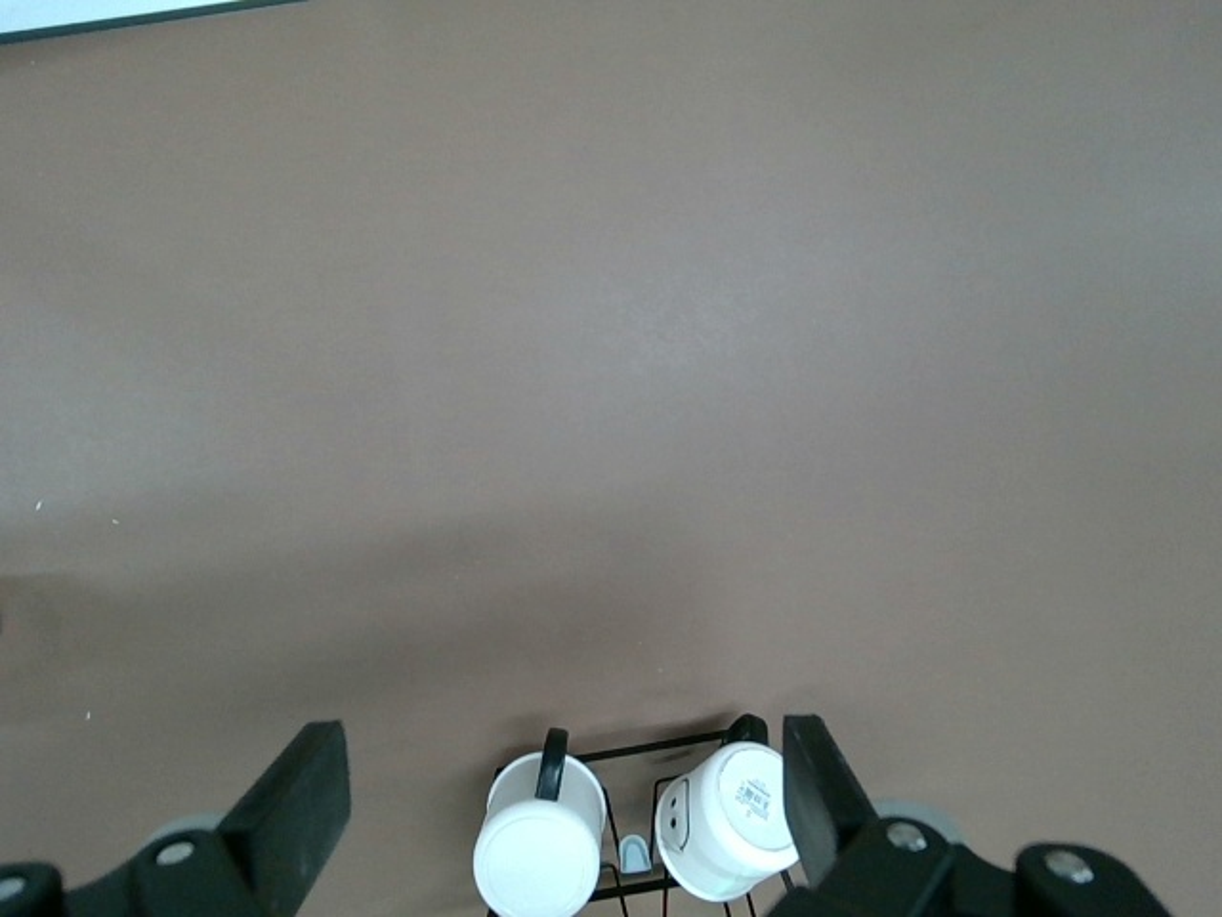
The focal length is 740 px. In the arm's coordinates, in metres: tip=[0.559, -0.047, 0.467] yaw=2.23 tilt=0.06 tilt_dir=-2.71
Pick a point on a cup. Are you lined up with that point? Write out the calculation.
Cup: pixel (541, 835)
Spot straight below the gripper: (590, 500)
Error right in the picture ≈ -0.036 m
Error up in the picture ≈ -0.219 m
Picture right, in the arm's axes = (cos(yaw), sin(yaw)) = (cos(2.23), sin(2.23)) = (-0.612, 0.790)
Picture up, in the arm's axes = (-sin(yaw), cos(yaw)) = (-0.790, -0.612)
Move = error right × picture right + error up × picture up = -0.036 × (-0.612, 0.790) + (-0.219) × (-0.790, -0.612) = (0.195, 0.106) m
Goal = tip + move = (0.559, -0.047) + (0.195, 0.106) = (0.754, 0.059) m
Length of the move = √(0.195² + 0.106²) = 0.222 m
Lined up (within 0.02 m)? 0.222 ≥ 0.02, so no
